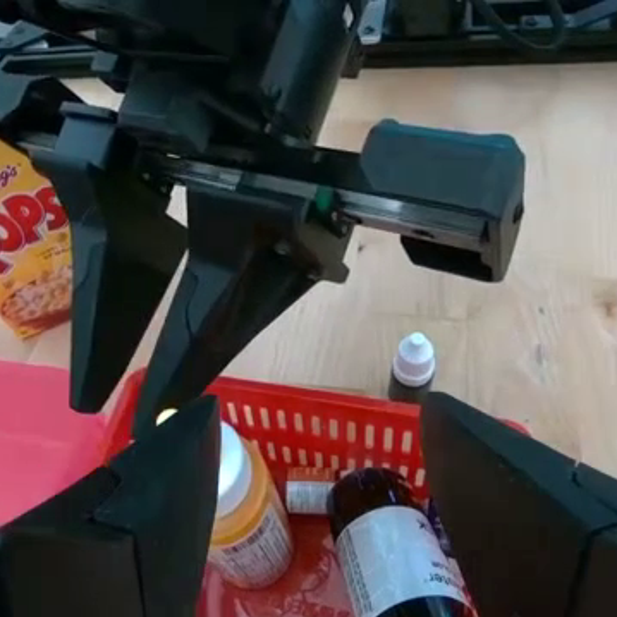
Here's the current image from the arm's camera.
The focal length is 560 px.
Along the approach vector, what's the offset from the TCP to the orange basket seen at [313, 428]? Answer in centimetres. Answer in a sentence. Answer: Ignoring sideways offset, the orange basket seen at [313, 428] is ahead of the fingertips along the tool axis by 9.1 centimetres.
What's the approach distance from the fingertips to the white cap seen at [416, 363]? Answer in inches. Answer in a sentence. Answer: Depth-wise, along the approach, the white cap seen at [416, 363] lies in front of the fingers by 4.3 inches.
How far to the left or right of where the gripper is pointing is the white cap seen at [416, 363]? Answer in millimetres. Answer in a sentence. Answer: The lateral move that lines the hand up with the white cap seen at [416, 363] is 51 millimetres right.
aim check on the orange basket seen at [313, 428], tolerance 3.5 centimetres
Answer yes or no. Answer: no
